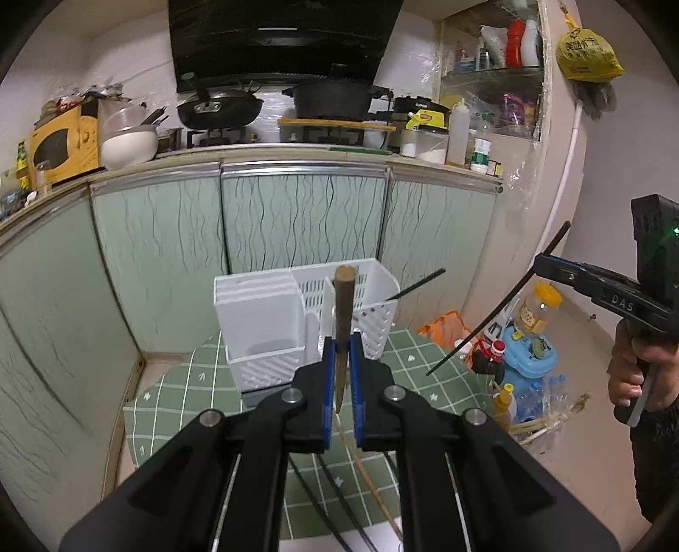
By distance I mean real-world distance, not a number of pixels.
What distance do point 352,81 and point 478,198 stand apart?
753 millimetres

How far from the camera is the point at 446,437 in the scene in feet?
0.21

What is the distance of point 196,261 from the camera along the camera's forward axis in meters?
0.67

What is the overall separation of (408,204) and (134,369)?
1.15 m

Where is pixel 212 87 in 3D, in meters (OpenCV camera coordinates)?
(-0.562, -0.860, 0.808)

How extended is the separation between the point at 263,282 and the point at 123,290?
0.70m

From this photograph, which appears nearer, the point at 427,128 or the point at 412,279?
the point at 427,128

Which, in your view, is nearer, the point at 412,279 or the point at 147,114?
the point at 147,114

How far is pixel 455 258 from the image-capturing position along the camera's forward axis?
0.86 meters

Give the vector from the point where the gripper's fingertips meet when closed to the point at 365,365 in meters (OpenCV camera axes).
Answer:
(0.010, -0.003, -0.035)

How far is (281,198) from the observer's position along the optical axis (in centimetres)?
64.8

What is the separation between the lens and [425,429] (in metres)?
0.06

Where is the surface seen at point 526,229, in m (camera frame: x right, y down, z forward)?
(0.601, -0.171, 0.671)

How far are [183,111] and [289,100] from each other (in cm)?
52.6

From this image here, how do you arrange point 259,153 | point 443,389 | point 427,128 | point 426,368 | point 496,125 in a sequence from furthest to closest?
1. point 496,125
2. point 427,128
3. point 259,153
4. point 426,368
5. point 443,389

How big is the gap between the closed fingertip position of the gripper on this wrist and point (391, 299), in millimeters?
233

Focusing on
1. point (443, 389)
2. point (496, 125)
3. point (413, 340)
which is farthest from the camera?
point (496, 125)

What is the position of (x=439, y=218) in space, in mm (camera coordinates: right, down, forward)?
(312, -199, 763)

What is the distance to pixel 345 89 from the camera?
2.286ft

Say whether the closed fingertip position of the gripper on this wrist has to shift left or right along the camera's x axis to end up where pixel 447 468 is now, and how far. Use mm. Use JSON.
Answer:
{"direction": "right", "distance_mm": 27}

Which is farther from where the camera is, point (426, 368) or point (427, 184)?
point (427, 184)

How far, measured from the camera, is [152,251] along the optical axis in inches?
24.40

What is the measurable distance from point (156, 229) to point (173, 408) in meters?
0.51

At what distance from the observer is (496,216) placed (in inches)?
31.54

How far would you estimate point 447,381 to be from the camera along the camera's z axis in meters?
0.42

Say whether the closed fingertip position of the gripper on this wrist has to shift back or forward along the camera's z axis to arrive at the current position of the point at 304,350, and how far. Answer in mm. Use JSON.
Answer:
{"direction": "forward", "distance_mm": 211}

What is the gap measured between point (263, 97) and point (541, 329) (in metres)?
1.50
